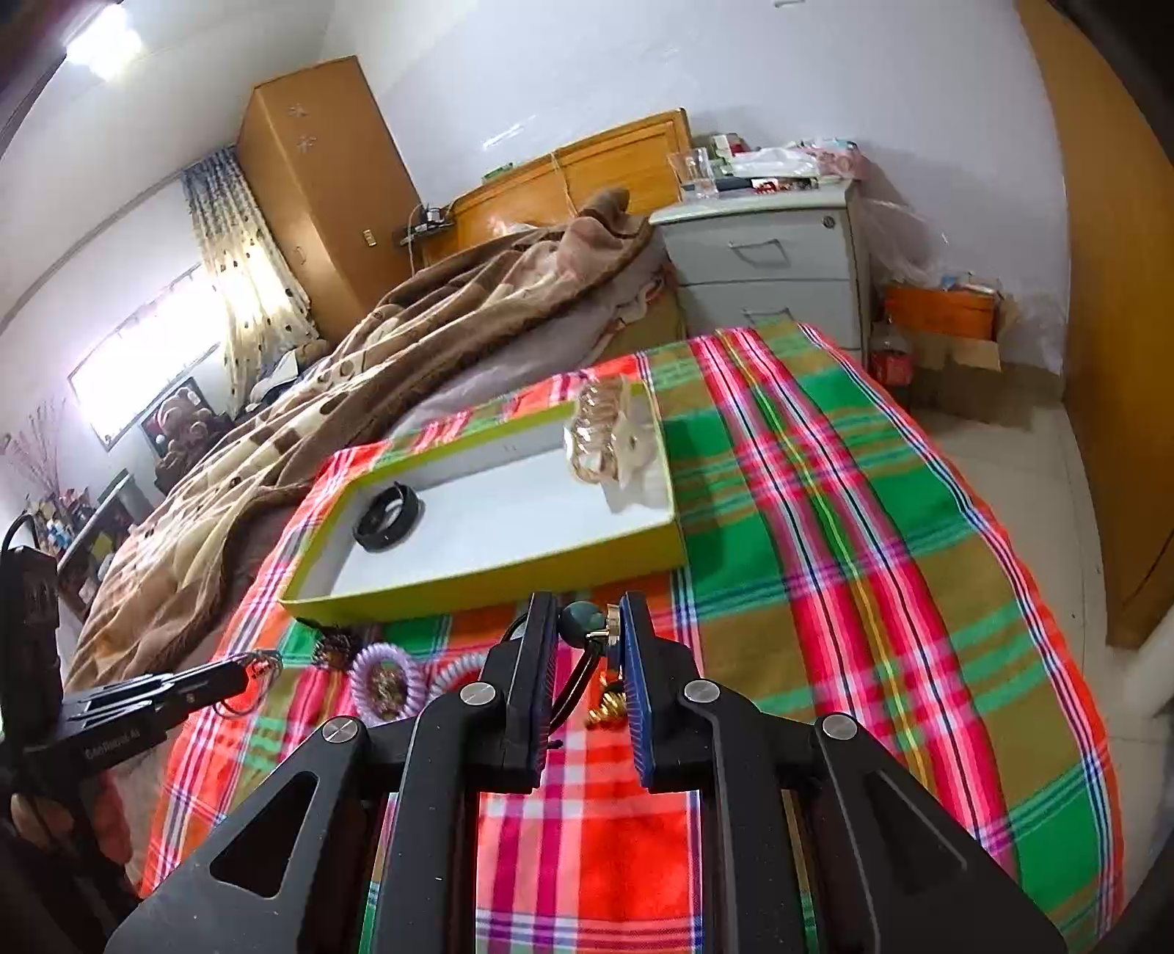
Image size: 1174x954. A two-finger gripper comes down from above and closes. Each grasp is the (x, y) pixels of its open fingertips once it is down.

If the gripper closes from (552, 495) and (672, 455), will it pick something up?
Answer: Yes

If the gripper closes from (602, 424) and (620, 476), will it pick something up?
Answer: No

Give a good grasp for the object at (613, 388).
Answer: [[561, 454], [662, 430]]

